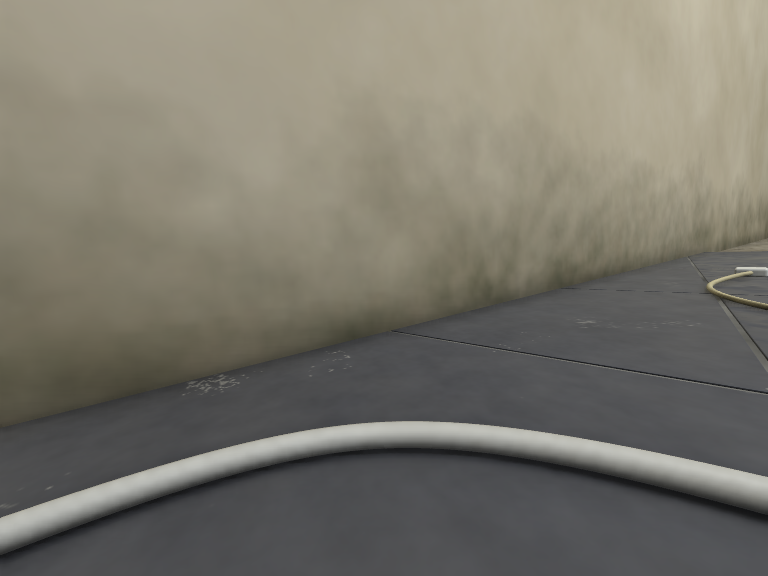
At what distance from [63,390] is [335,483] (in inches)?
7.43

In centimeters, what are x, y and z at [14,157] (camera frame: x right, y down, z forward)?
(-20.0, -7.1, 17.3)

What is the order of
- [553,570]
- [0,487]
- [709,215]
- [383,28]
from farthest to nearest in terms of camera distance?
[709,215], [383,28], [0,487], [553,570]

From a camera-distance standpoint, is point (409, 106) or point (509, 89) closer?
point (409, 106)

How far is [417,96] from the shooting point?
0.321m

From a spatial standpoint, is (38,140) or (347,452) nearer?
(347,452)

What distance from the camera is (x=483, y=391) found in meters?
0.182

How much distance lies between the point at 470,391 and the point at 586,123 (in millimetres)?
537

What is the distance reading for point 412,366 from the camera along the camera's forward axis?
0.226 metres

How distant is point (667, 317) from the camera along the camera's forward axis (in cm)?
30.4

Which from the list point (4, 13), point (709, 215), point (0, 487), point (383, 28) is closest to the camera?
point (0, 487)

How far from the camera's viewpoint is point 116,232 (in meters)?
0.199

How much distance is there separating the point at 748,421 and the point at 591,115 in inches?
21.25

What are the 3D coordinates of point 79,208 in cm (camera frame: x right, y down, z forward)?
(-18.0, -4.7, 18.9)

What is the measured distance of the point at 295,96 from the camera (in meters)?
0.254

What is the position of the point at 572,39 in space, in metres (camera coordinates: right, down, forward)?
(0.278, -0.367, 0.471)

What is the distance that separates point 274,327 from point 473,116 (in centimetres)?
31.8

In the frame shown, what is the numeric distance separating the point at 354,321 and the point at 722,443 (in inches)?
9.42

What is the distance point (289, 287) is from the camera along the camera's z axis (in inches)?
10.36

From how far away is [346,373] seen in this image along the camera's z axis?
0.221 meters

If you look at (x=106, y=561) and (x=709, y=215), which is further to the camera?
(x=709, y=215)

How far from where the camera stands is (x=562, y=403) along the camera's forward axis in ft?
0.538

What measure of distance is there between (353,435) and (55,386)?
0.623 ft
